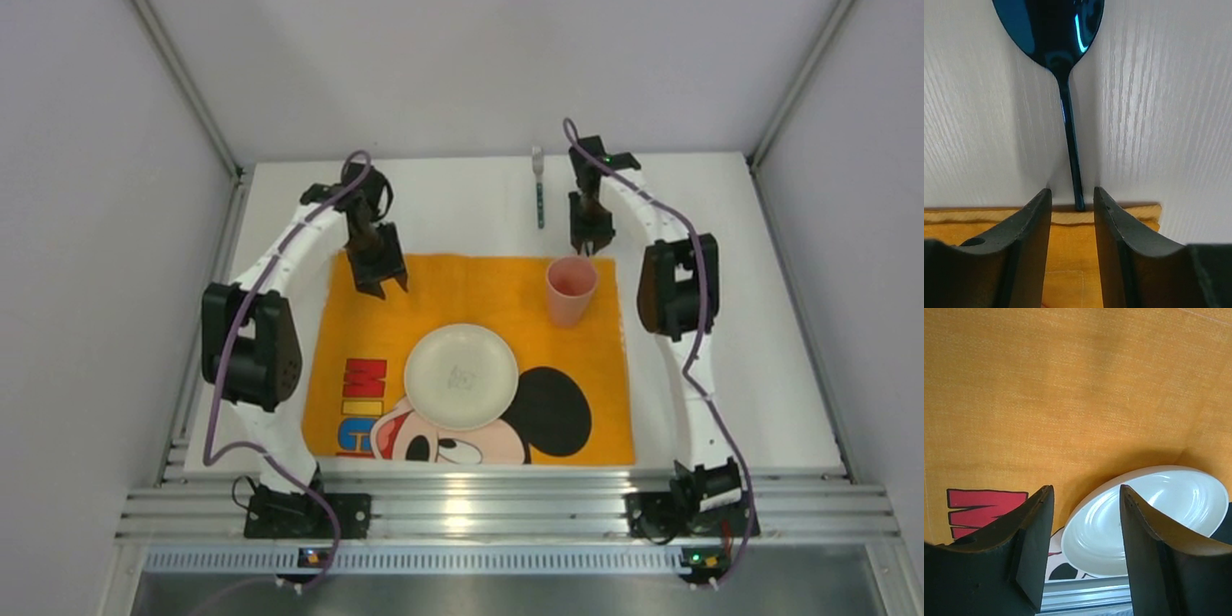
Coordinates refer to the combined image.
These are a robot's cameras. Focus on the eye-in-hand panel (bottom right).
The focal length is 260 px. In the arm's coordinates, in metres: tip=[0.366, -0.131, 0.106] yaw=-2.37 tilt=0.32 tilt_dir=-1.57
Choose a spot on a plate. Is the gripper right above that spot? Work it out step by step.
Plate: pixel (1176, 501)
Where the gripper would land: (1063, 420)
Offset right in the image ≈ 0.126 m
Offset up in the image ≈ -0.127 m
Image right, in the arm's axes = (cos(yaw), sin(yaw)) = (cos(-2.37), sin(-2.37)) = (-0.717, -0.697)
Image up, in the arm's axes = (-sin(yaw), cos(yaw)) = (0.697, -0.717)
Move = offset right × image right + offset up × image up = 0.126 × (-0.717, -0.697) + (-0.127) × (0.697, -0.717) = (-0.179, 0.003) m
Goal = tip + move = (0.366, -0.131) + (-0.179, 0.003) = (0.187, -0.128) m
Distance to move = √((-0.179)² + 0.003²) = 0.179 m
Lined up (within 0.02 m)? 0.179 ≥ 0.02, so no
